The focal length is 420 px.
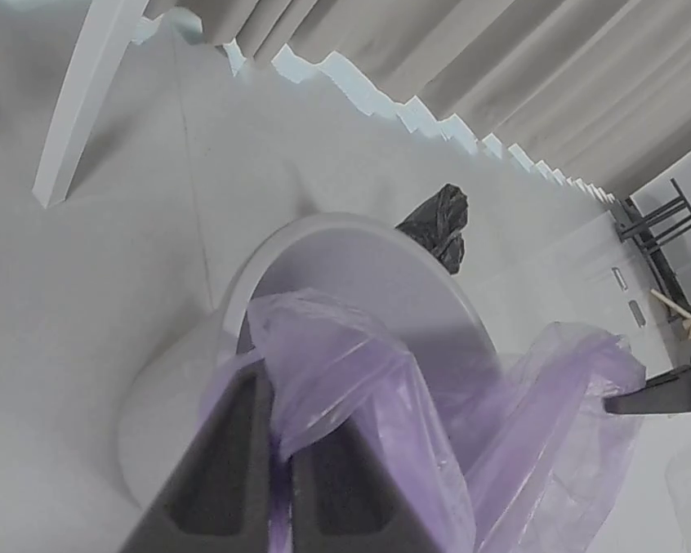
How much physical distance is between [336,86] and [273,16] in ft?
1.000

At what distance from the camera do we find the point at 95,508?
30.3cm

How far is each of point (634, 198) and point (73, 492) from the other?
3342 mm

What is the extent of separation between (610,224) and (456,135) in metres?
1.477

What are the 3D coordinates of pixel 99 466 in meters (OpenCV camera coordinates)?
(-0.195, 0.171, 0.319)

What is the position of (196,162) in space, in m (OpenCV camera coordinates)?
(-0.194, -0.143, 0.516)

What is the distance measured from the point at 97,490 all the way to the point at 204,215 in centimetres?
32.0

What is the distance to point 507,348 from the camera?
862 millimetres

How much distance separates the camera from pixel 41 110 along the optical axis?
0.379 metres

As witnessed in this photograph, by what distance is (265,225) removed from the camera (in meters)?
0.558

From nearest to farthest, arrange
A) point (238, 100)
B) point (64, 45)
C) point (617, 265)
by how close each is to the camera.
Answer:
point (64, 45) → point (238, 100) → point (617, 265)

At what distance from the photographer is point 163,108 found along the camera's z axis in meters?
0.511

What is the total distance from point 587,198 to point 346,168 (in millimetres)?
1837

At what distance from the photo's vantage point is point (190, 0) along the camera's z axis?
557 millimetres

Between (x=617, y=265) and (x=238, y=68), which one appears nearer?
(x=238, y=68)

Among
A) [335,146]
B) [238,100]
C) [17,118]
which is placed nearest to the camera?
[17,118]

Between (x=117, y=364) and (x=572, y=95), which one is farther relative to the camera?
(x=572, y=95)

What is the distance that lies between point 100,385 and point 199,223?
0.222 m

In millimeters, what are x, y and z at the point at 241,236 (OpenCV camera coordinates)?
(-129, -47, 522)

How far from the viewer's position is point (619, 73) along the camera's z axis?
3.995ft

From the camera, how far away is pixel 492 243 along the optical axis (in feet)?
3.342

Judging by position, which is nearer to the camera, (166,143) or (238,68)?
(166,143)

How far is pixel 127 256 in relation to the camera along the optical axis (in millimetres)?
406
